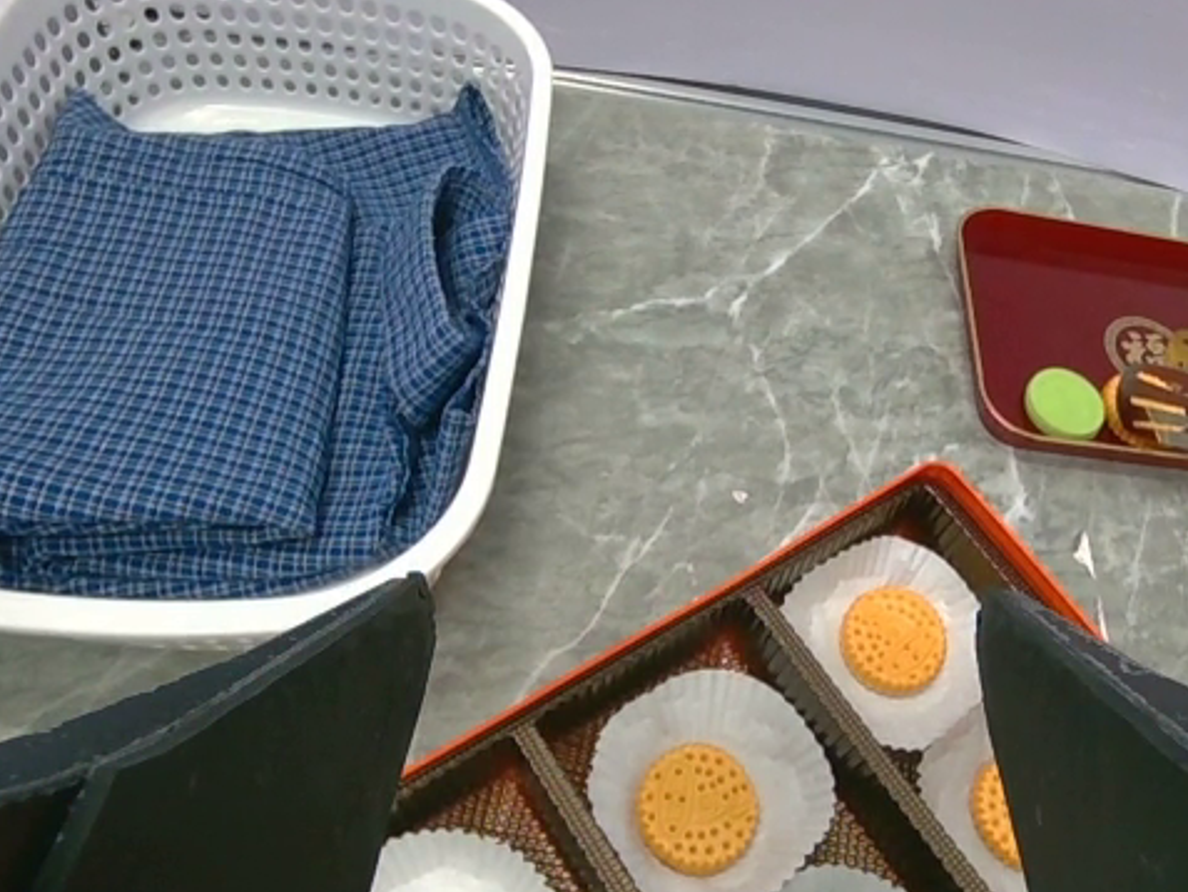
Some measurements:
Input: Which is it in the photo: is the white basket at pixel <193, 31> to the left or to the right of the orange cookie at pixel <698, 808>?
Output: Left.
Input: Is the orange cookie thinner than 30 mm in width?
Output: No.
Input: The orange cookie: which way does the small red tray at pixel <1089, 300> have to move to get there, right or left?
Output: Left.
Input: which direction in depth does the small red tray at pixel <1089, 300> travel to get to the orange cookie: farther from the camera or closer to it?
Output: Closer.
